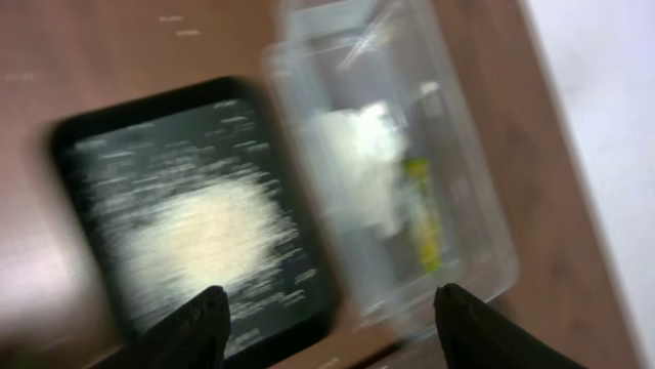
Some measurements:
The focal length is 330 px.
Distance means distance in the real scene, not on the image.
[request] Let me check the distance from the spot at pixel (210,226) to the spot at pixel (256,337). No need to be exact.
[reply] about 13 centimetres
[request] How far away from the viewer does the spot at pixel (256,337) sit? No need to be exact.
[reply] about 34 centimetres
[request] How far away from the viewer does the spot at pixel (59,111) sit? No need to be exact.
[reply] about 31 centimetres
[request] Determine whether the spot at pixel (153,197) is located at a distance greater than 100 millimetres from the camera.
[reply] yep
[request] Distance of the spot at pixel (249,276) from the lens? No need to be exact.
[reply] about 34 centimetres
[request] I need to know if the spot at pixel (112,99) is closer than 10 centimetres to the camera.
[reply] nope
